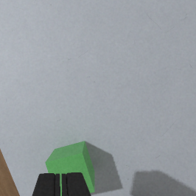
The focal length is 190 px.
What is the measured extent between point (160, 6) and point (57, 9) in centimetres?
8.3

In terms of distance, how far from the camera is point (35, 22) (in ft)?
0.544

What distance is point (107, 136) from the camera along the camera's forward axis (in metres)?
0.170

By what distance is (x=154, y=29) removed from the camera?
169 millimetres

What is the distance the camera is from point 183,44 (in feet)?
0.557

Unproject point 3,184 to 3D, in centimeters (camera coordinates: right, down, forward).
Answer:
(-9.2, 8.4, 17.0)

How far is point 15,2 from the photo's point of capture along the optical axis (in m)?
0.165

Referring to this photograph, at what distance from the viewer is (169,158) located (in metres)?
0.172

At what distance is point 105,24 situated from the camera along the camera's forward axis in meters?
0.168

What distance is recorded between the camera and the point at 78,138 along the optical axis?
6.69 inches

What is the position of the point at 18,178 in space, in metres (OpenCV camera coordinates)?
(-0.076, 0.076, 0.170)

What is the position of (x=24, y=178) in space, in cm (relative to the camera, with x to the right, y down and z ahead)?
(-7.0, 7.7, 17.0)

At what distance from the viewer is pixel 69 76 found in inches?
6.62
